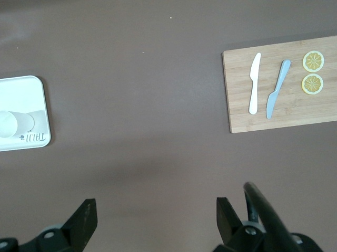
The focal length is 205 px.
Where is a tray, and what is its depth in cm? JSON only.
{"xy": [31, 89], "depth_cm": 61.5}
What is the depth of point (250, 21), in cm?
58.1
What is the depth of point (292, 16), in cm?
57.5
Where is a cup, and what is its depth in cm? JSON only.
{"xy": [11, 124], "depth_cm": 57.1}
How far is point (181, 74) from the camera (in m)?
0.601
